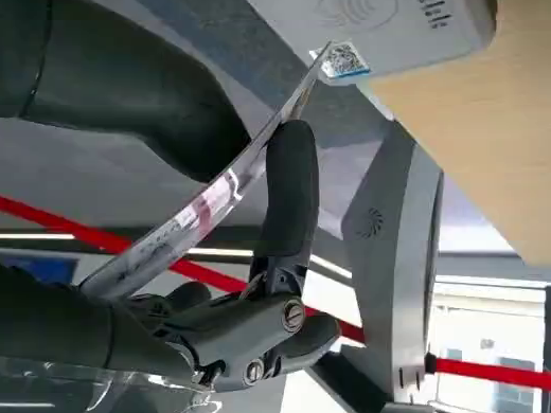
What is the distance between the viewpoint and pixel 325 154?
2205mm

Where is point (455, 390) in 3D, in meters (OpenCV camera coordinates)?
(1.342, 1.379, 3.454)

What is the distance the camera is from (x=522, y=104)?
0.908 ft

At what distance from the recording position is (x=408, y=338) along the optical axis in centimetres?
128.4

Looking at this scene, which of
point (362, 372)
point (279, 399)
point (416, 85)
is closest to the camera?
point (416, 85)

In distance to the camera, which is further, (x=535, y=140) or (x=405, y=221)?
(x=405, y=221)

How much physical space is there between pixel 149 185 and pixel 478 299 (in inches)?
104.09

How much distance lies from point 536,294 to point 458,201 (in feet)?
4.959

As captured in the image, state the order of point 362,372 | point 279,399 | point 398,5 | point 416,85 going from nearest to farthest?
1. point 398,5
2. point 416,85
3. point 362,372
4. point 279,399

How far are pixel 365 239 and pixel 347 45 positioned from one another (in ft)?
3.844

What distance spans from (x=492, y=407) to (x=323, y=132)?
2531mm

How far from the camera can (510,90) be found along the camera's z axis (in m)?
0.266

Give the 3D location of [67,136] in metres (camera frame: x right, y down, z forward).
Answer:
(-1.236, -0.418, 2.669)

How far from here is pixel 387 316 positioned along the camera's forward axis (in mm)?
1224

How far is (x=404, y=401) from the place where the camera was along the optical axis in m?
1.175

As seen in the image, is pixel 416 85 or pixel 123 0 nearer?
pixel 416 85

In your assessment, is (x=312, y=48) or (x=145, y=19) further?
(x=145, y=19)

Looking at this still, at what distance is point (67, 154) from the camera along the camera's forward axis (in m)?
2.965

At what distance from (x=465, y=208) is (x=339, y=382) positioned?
1633 millimetres

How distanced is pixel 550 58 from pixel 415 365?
3.959 ft

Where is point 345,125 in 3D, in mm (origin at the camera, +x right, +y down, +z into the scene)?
(288, -334, 1905)

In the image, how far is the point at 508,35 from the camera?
227mm

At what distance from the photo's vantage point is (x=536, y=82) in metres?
0.255
